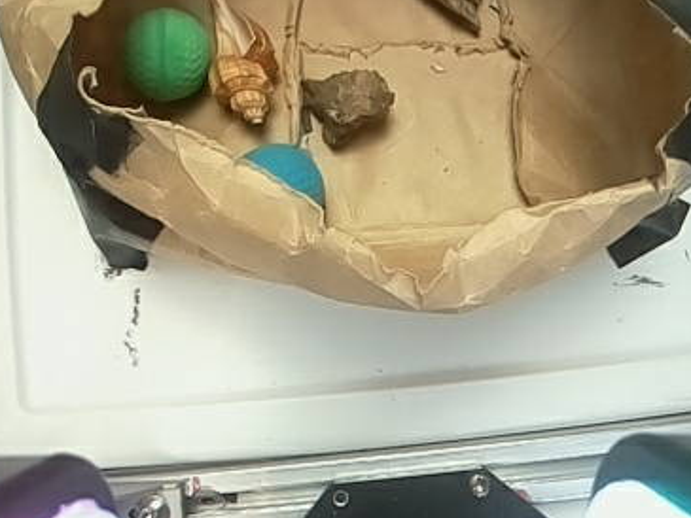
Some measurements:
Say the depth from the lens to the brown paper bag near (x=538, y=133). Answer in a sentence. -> The photo places the brown paper bag near (x=538, y=133) at a depth of 29.4 centimeters.
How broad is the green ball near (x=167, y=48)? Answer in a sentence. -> A gripper closing on the green ball near (x=167, y=48) needs an opening of about 3.6 centimeters.
